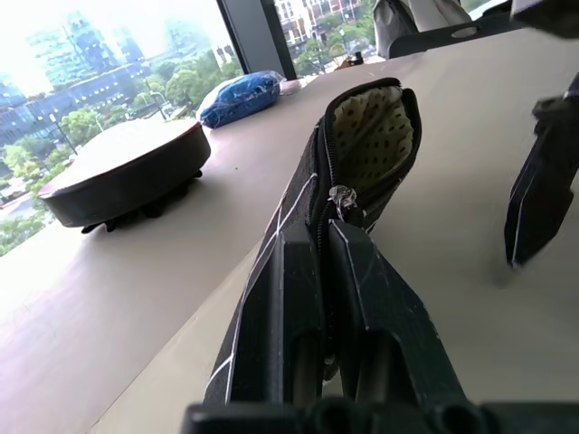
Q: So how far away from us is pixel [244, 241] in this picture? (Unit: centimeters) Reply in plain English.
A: Approximately 28.9 cm.
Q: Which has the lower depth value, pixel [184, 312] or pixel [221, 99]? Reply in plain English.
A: Looks like pixel [184, 312].
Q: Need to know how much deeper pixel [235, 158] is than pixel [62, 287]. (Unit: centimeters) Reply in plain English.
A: About 14.1 cm further away.
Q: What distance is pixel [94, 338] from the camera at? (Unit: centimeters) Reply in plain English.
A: Roughly 24.8 cm.
